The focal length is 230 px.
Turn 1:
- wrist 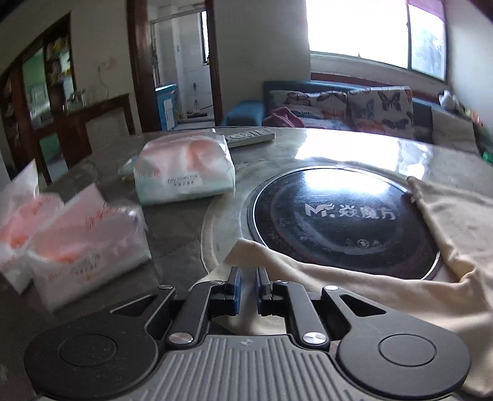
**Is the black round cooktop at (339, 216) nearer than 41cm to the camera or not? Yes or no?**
yes

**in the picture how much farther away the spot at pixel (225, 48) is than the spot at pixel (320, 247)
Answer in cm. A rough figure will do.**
The spot at pixel (225, 48) sits 132cm further back.

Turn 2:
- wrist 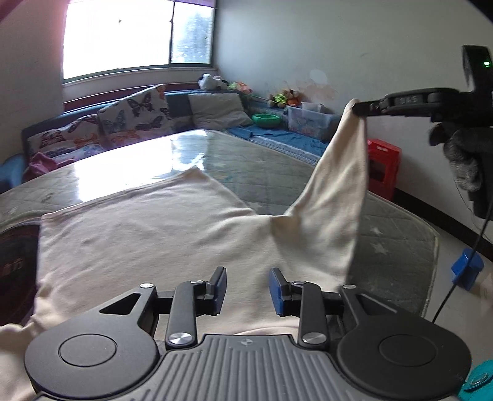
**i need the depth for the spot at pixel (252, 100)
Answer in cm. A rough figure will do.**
Roughly 234cm from the viewpoint.

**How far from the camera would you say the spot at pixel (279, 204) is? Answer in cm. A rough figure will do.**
Around 33cm.

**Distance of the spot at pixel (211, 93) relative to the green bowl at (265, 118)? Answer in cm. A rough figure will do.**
Straight line: 62cm.

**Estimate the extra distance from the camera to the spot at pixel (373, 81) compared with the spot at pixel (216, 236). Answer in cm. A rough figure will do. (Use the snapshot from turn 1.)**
Depth difference is 152cm.

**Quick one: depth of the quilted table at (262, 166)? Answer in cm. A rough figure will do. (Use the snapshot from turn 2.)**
Roughly 44cm.

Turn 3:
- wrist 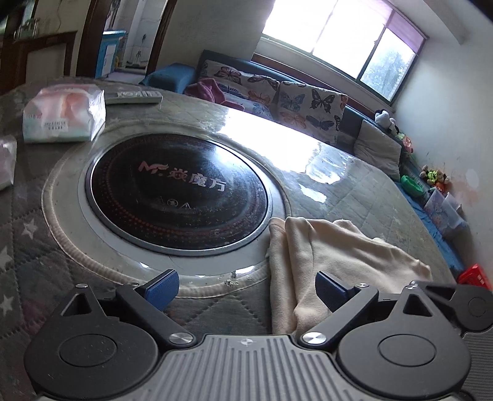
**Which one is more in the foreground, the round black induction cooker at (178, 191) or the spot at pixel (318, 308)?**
It's the spot at pixel (318, 308).

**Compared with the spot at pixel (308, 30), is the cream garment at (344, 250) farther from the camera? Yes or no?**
no

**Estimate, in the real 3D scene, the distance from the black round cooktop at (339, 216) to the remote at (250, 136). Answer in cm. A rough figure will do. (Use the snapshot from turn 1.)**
Somewhere around 25cm.

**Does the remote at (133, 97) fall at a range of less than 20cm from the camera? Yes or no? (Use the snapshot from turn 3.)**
no

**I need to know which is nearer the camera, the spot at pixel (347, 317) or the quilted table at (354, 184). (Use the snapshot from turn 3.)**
The spot at pixel (347, 317) is closer.

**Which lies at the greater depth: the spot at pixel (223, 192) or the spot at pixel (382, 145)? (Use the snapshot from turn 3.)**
Probably the spot at pixel (382, 145).

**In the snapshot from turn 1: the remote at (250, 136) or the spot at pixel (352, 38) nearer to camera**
Should be the remote at (250, 136).

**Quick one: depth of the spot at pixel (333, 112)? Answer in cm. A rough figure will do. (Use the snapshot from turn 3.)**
It's 170cm away.

